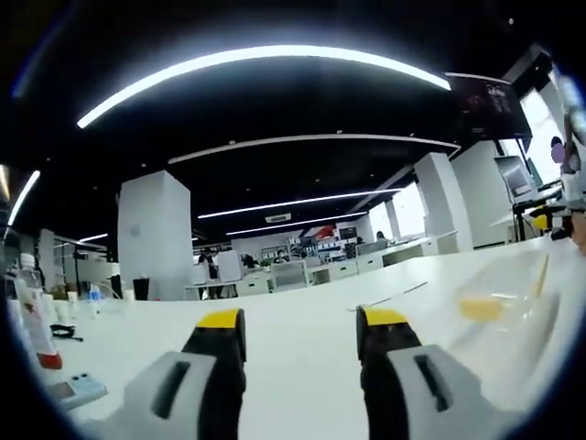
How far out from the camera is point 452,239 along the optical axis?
2.99m

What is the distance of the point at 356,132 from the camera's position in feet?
9.33

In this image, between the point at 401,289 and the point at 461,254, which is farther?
the point at 461,254

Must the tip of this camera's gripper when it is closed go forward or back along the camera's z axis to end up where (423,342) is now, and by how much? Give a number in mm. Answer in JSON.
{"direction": "forward", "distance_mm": 75}

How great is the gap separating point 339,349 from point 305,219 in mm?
4803

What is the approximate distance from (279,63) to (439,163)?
395.1 centimetres

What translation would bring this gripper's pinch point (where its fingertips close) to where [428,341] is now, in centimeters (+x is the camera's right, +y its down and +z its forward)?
(19.8, 13.2, 7.1)

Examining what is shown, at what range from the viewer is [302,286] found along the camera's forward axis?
2318 millimetres

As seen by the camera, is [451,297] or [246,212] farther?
[246,212]

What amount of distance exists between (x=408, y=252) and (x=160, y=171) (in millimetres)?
4342

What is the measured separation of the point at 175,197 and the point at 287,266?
2199 millimetres

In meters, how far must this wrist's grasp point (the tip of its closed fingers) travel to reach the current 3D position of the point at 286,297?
0.80

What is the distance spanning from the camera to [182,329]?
437 millimetres

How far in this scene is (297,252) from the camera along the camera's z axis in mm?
4720

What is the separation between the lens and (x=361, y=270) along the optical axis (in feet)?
7.88

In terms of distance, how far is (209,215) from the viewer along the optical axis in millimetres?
4761

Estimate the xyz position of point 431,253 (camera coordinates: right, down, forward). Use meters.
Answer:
(2.184, 0.552, 2.555)

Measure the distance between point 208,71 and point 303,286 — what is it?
2.72 metres

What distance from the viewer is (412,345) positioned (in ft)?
0.19

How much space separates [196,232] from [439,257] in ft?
17.90

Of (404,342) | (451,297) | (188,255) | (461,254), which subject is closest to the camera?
(404,342)

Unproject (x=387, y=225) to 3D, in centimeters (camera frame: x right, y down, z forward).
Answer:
(251.9, 18.1, 497.4)

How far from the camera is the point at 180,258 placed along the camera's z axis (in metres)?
2.59

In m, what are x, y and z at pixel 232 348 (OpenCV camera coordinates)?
(-0.028, 0.055, 0.065)

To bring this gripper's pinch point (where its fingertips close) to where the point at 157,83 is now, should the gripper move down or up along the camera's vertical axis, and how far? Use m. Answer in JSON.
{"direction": "up", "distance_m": 1.459}

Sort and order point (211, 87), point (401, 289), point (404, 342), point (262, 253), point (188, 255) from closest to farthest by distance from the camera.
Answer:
point (404, 342), point (401, 289), point (211, 87), point (188, 255), point (262, 253)

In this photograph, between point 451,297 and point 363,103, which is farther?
point 363,103
